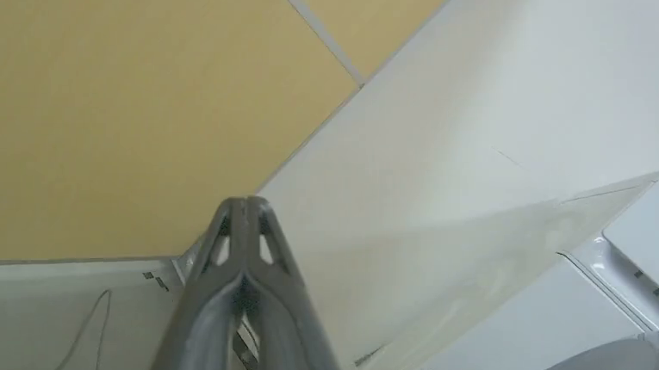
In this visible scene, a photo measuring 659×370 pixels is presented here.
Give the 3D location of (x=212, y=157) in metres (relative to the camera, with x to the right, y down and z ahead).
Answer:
(-0.254, -0.058, 0.887)

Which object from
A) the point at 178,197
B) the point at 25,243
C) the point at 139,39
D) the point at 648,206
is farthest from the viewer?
the point at 178,197

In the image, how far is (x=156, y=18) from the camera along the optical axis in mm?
572

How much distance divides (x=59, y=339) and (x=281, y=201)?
0.642 m

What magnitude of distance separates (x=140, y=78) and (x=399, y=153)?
0.685 metres

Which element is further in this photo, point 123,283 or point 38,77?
point 123,283

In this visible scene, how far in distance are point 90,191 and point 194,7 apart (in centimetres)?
38.3

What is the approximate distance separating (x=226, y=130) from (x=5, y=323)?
22.68 inches

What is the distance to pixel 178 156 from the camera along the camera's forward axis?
2.666 ft

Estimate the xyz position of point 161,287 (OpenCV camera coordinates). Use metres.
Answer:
(-0.479, 0.296, 1.145)

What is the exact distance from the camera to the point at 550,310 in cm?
49.2

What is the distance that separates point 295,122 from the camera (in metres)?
1.009

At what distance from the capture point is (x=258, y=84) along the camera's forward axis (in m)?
0.822

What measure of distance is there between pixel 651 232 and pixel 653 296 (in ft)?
0.213

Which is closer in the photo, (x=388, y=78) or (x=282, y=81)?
(x=282, y=81)

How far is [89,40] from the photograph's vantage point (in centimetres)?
52.6

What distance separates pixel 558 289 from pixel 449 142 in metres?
0.631

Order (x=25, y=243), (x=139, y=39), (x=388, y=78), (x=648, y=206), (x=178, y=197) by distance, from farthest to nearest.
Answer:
(x=388, y=78)
(x=178, y=197)
(x=25, y=243)
(x=139, y=39)
(x=648, y=206)

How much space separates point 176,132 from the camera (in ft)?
2.479

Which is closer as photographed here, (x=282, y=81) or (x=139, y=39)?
(x=139, y=39)

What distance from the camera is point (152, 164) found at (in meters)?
0.775

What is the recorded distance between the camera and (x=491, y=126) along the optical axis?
3.438ft

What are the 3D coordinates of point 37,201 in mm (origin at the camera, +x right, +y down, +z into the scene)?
(-500, 29, 649)
